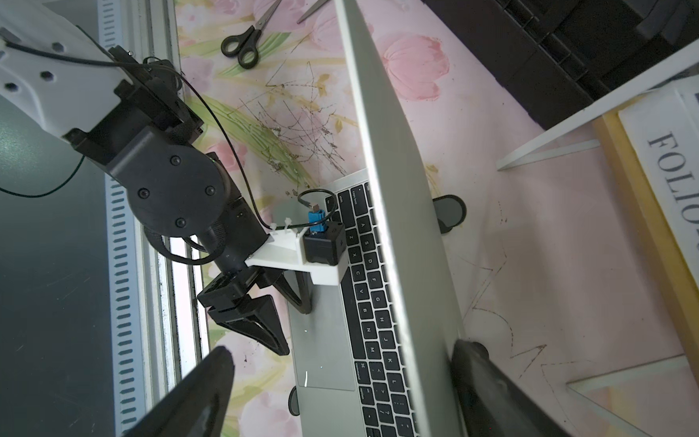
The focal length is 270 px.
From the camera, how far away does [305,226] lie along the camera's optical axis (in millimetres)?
228

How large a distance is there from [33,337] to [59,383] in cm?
7.0

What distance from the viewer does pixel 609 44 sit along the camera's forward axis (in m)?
0.27

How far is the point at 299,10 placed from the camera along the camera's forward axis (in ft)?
1.42

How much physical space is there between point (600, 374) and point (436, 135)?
0.36 metres

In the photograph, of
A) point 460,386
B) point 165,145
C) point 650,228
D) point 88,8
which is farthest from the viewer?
point 88,8

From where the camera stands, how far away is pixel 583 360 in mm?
364

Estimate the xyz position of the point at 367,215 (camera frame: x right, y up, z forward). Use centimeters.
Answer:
(1.9, 0.4, 29.6)

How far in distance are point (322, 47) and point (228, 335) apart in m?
0.43

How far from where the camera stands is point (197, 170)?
178 millimetres

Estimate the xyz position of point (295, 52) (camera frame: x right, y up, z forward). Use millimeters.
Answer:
(-89, 253, 422)

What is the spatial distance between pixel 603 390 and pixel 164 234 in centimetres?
52.0

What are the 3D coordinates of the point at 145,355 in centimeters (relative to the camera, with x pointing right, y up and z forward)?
(-27.3, -17.0, 35.2)

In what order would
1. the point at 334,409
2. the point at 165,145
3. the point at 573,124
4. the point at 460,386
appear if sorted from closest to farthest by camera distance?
the point at 460,386 → the point at 165,145 → the point at 573,124 → the point at 334,409

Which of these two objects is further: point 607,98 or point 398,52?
point 398,52

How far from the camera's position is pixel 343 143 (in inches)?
15.81

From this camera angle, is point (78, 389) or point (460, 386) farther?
point (78, 389)

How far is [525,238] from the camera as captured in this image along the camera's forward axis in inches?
15.14

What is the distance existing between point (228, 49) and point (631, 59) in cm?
51.5

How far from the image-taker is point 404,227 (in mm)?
86

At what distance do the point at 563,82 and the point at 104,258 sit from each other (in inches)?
25.44

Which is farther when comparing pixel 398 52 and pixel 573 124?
pixel 398 52

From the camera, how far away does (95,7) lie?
1.398 feet
